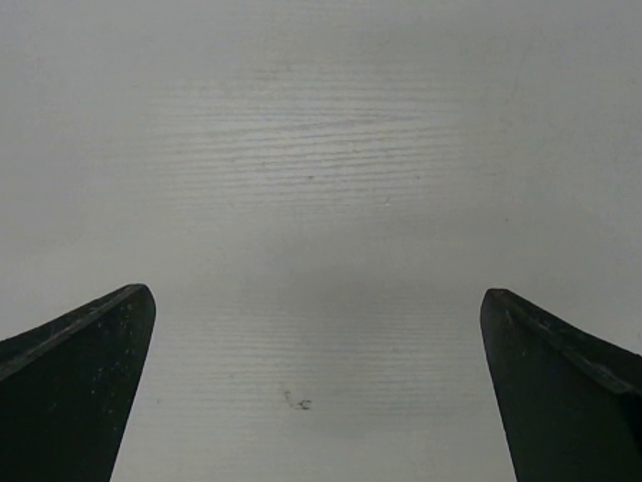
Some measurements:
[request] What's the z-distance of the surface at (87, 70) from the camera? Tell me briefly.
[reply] The distance from the camera to the surface at (87, 70) is 12.3in.
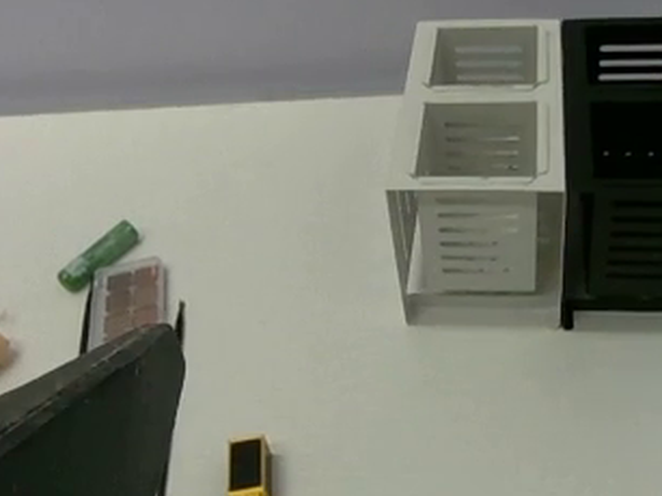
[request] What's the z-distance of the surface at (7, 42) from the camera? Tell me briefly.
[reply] The distance from the camera to the surface at (7, 42) is 33.5in.
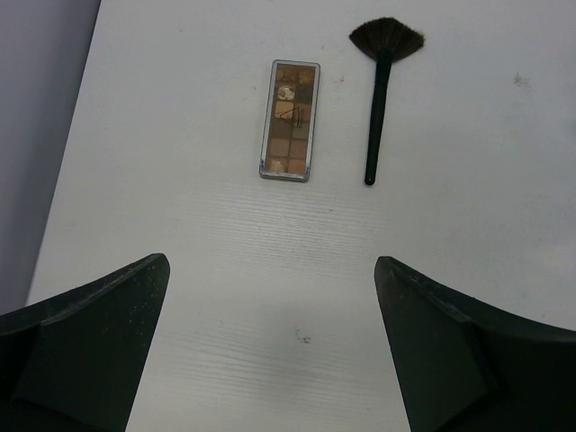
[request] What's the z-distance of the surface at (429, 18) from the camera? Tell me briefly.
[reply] The distance from the camera to the surface at (429, 18) is 15.2in.
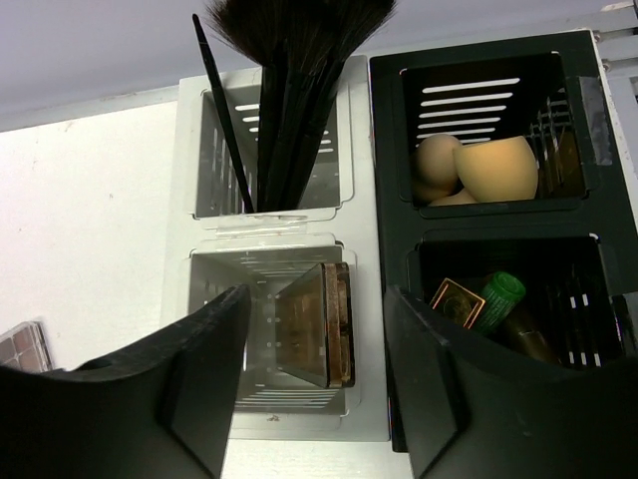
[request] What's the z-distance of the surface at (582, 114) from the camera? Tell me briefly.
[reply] The distance from the camera to the surface at (582, 114) is 7.0in.
